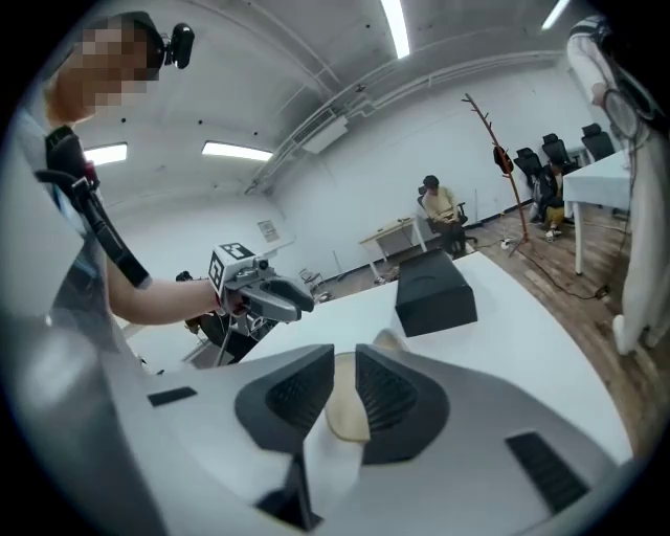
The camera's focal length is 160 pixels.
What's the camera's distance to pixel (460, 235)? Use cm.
170.4 centimeters

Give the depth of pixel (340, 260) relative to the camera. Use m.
3.793 meters

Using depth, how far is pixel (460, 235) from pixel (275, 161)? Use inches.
135.9 inches

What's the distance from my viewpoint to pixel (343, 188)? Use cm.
315.4 centimeters

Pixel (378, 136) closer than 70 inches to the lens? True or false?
false

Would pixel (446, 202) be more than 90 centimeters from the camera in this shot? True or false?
true

